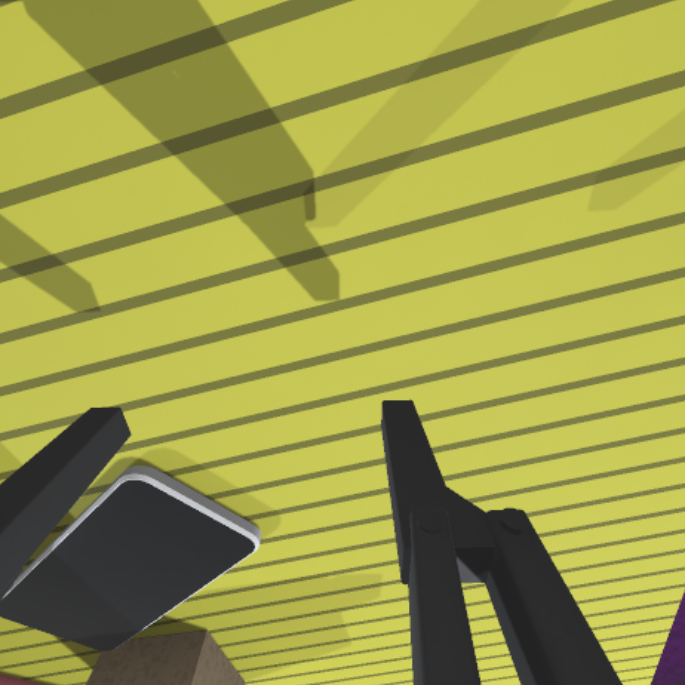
The phone at (128, 561) is at a depth of 7 inches.
The range from the camera to point (106, 616) is 8 inches.
Of point (40, 681) and point (315, 587), the camera is farther from point (40, 681).
From the viewpoint of this photo, point (306, 122) is 4 inches away.
The z-distance from the camera to point (451, 332) is 5 inches.
The nearer to the camera, of point (447, 323) and point (169, 5), is point (169, 5).
